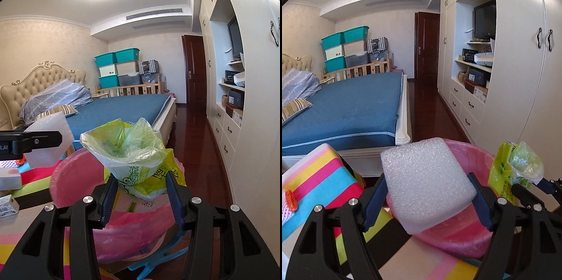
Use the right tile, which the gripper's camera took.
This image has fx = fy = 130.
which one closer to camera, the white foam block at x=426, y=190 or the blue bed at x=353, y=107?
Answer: The white foam block.
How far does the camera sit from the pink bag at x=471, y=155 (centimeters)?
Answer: 29.9 centimeters.
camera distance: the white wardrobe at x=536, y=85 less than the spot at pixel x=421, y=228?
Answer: No.
